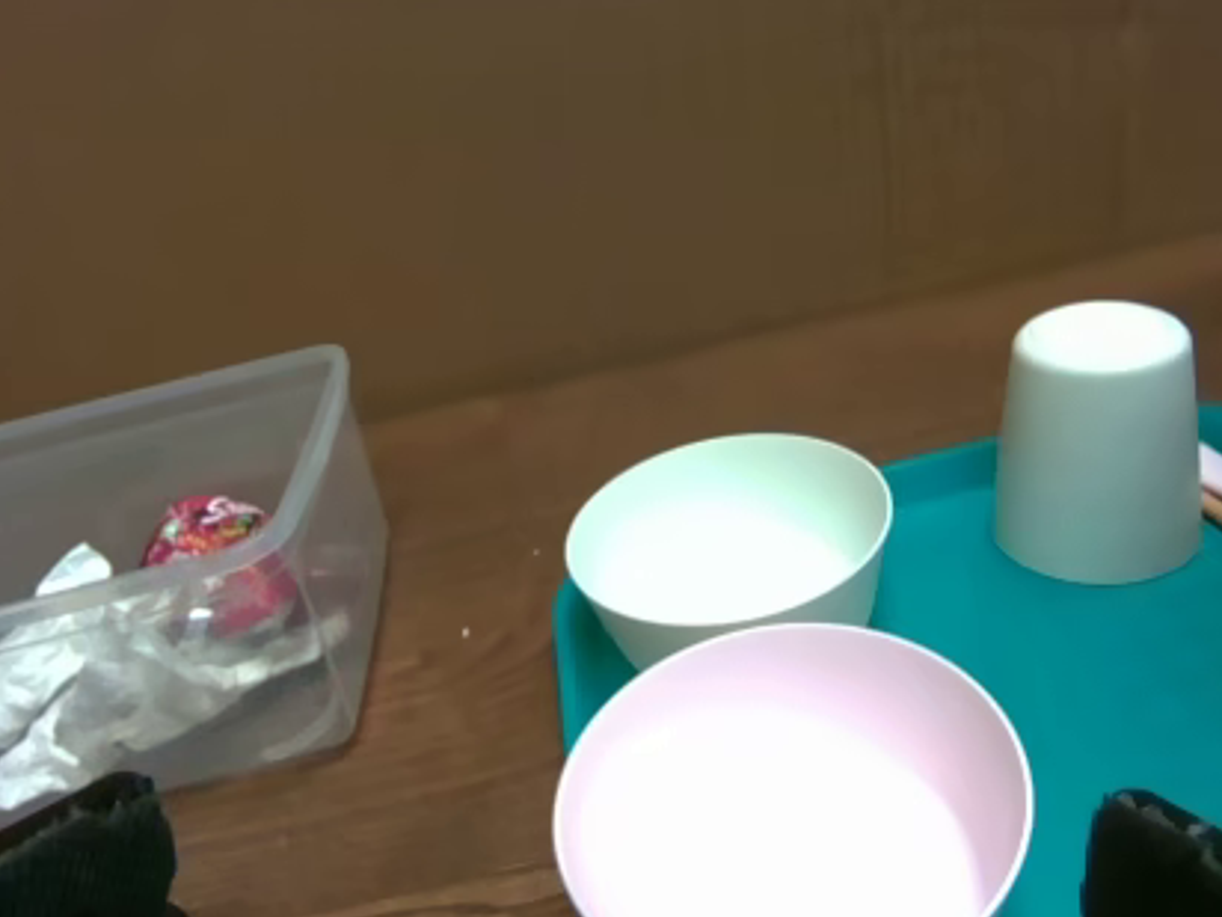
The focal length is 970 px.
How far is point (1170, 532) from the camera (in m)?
0.341
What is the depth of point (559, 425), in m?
0.564
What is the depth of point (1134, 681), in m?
0.310
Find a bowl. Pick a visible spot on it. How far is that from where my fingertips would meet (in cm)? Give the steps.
Where the fingertips would meet: at (623, 828), depth ~ 9.5 cm
Bowl: at (796, 781), depth ~ 28.5 cm
Forward = object depth - fingertip depth = 28.5 - 9.5 = 19.0 cm
Right of the fingertips ~ 4.9 cm
Down from the fingertips ~ 5.4 cm
Total distance = sqrt(forward**2 + right**2 + down**2) = sqrt(19.0**2 + 4.9**2 + 5.4**2) = 20.4 cm
